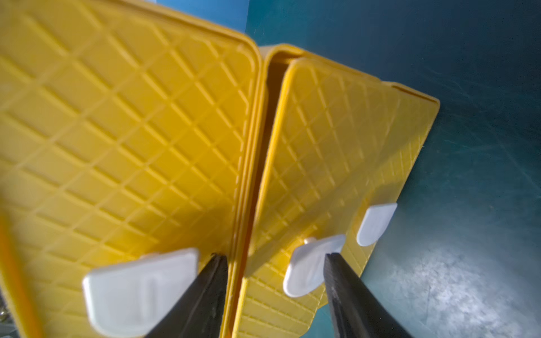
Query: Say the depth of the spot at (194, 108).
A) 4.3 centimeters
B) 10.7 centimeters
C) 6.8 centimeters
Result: C
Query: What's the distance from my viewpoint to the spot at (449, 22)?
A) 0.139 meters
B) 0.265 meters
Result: A
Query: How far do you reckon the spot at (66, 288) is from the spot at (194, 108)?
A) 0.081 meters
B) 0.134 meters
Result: A
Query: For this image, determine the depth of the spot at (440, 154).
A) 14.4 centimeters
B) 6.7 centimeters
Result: A
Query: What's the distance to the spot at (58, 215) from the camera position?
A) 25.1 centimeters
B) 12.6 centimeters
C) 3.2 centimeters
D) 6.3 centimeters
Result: D
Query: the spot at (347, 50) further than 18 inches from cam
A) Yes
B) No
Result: B
